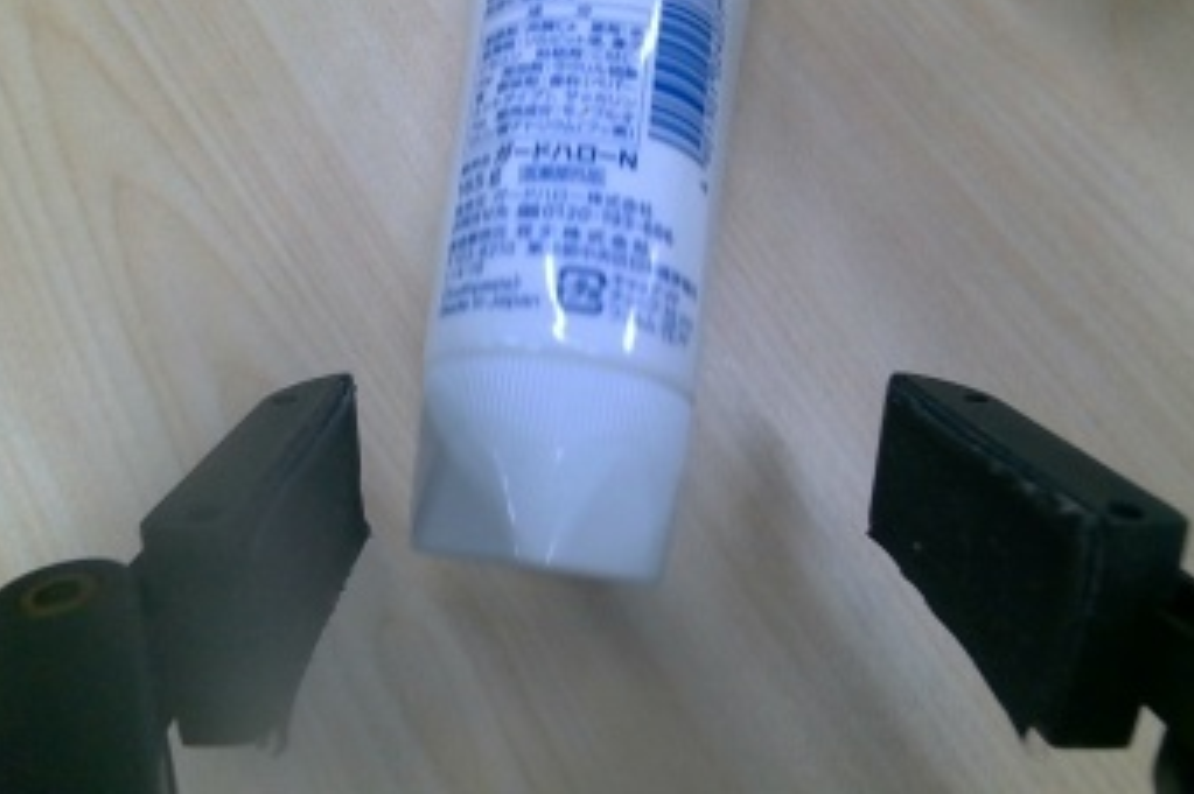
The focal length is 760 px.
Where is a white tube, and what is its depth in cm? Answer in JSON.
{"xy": [561, 348], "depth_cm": 9.5}
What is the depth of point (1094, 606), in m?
0.065
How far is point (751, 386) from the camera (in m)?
0.134
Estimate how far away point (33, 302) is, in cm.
13.9
